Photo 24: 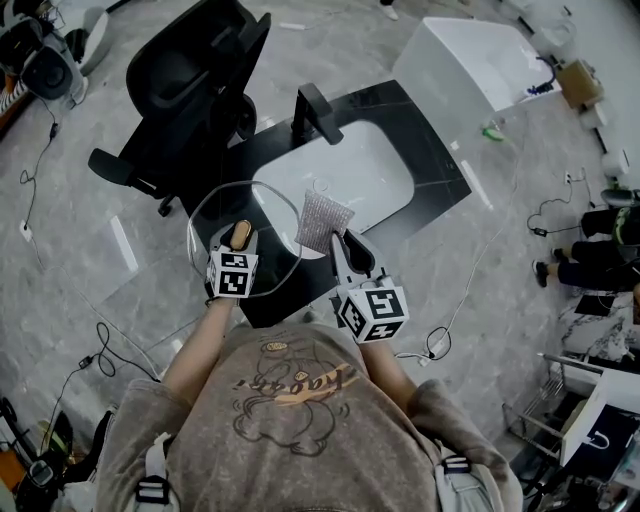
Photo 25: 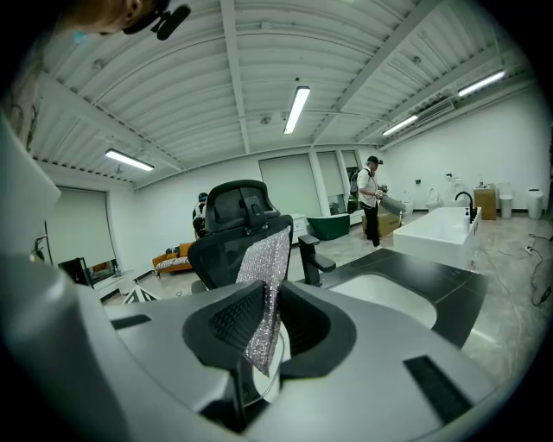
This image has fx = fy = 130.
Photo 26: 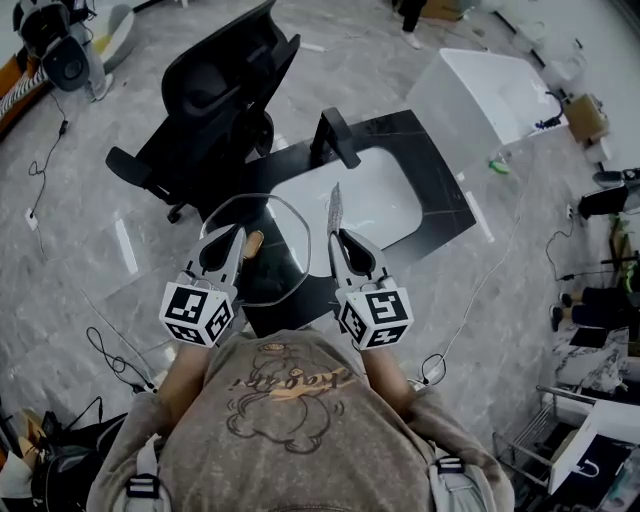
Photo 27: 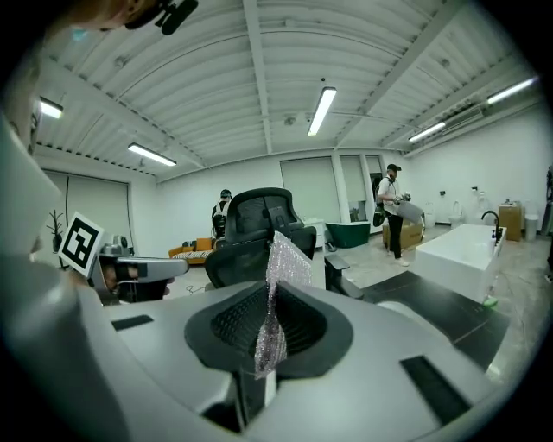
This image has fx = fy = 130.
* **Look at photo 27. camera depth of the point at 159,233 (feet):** 11
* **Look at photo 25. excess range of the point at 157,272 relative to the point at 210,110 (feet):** 3
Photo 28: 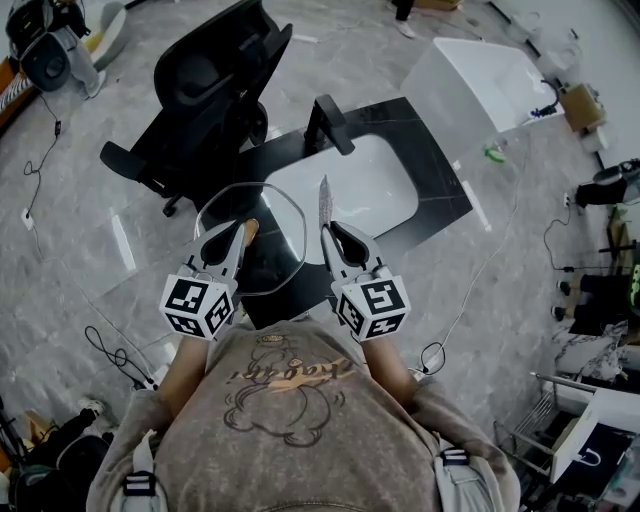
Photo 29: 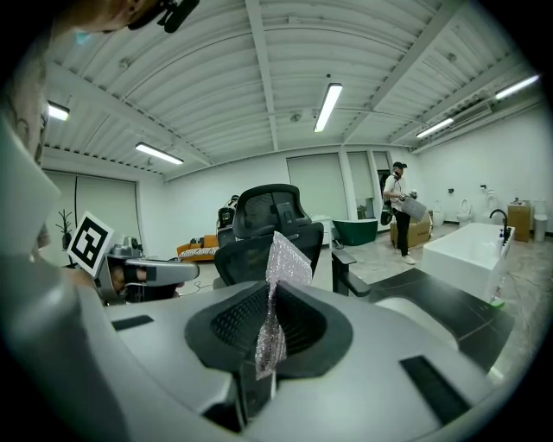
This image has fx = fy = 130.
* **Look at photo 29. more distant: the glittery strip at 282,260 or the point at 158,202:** point at 158,202
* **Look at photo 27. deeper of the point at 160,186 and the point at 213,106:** point at 160,186
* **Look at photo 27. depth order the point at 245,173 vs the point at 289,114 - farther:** point at 245,173
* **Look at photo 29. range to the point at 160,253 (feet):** 11
